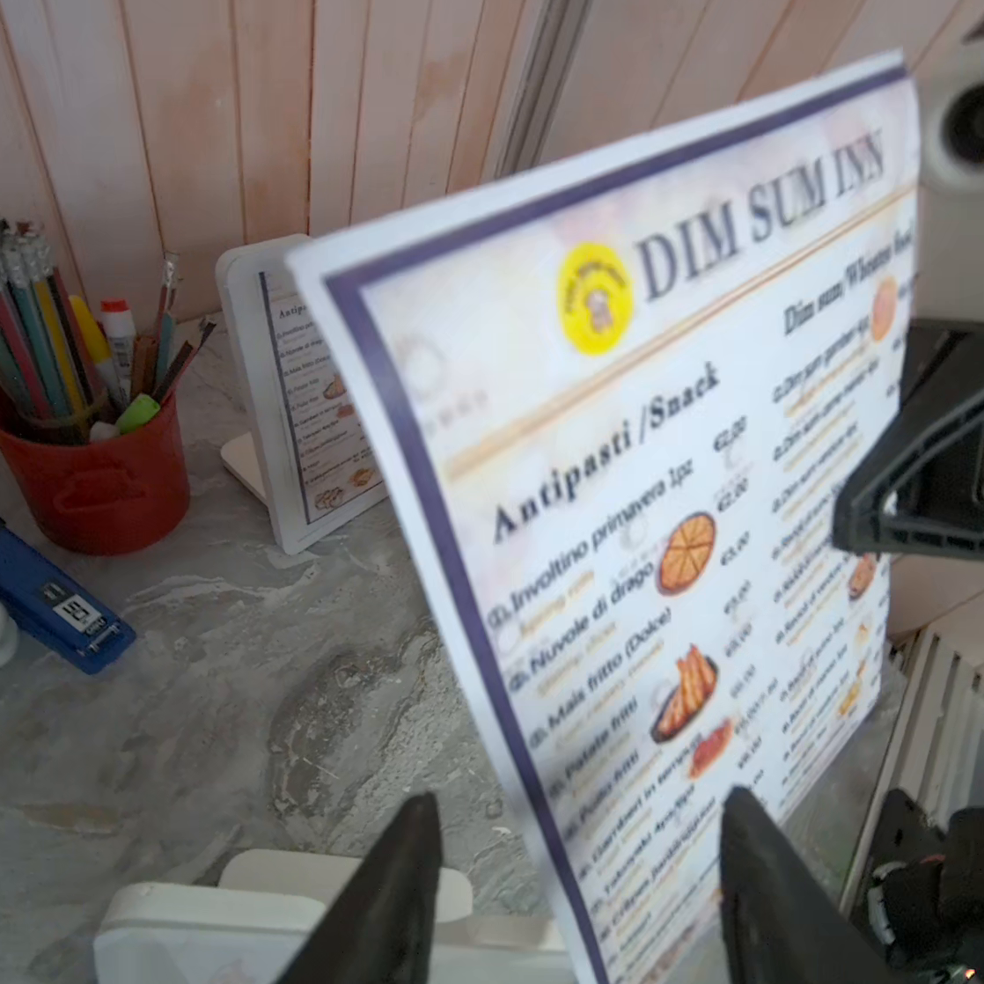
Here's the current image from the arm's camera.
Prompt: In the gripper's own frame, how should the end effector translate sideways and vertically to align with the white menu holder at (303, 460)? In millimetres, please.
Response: 188 to the left / 85 down

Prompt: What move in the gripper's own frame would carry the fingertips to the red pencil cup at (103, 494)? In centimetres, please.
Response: 27.9 to the left / 7.7 down / 24.5 forward

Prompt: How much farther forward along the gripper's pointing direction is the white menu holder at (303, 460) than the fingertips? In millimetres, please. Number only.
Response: 304

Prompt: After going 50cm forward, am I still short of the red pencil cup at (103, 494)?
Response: No

